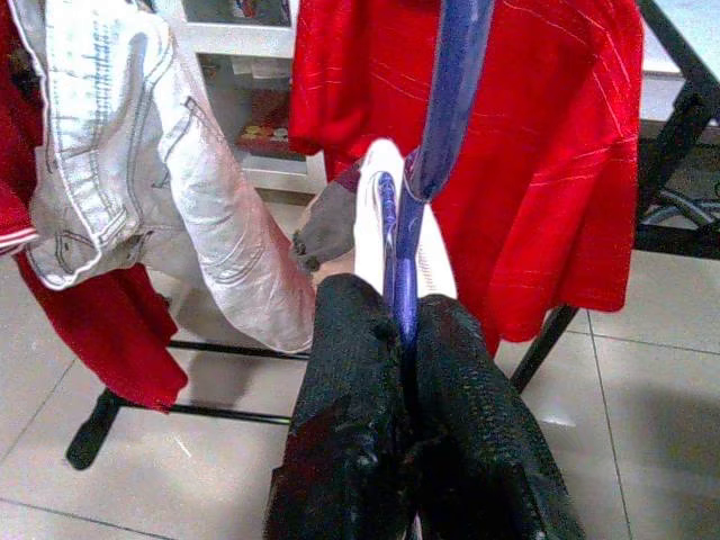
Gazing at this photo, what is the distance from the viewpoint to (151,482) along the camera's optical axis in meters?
0.816

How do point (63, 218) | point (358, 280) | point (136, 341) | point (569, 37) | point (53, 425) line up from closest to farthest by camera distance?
point (358, 280) < point (569, 37) < point (63, 218) < point (136, 341) < point (53, 425)

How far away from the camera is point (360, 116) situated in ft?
1.617

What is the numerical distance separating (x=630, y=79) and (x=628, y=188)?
79 mm

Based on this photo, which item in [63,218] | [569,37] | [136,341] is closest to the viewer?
[569,37]

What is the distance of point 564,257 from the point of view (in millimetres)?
371

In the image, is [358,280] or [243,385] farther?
[243,385]

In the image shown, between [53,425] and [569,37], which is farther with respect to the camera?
[53,425]

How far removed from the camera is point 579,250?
0.383 meters

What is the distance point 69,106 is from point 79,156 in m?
0.040

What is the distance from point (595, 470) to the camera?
82.4 centimetres

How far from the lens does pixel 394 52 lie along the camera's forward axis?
1.336ft

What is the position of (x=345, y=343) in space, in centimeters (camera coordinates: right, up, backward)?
(-0.1, -1.3, -6.9)

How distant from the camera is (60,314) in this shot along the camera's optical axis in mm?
537

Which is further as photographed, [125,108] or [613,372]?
[613,372]

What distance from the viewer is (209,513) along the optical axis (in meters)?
0.781

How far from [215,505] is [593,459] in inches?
27.39

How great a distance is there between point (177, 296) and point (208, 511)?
0.511 meters

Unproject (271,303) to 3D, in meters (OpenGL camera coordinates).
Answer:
(-0.095, -0.048, -0.521)

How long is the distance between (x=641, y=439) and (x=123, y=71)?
1017mm

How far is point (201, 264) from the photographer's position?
1.528ft

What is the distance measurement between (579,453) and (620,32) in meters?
0.804

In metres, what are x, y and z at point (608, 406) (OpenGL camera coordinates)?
(0.513, -0.292, -0.900)
